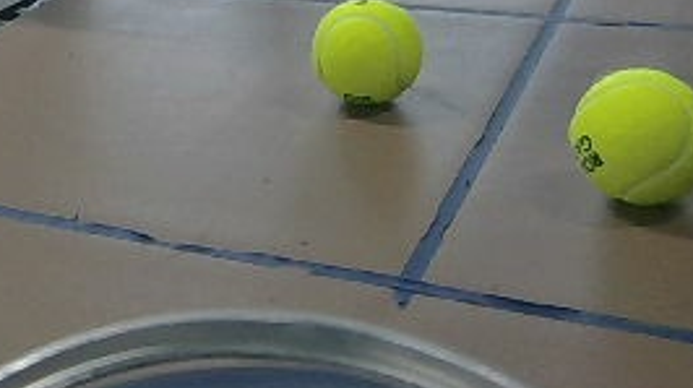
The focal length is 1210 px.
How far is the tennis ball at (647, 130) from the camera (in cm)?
58.2
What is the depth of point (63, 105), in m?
0.794
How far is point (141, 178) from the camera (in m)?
0.682
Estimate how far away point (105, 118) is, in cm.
77.0
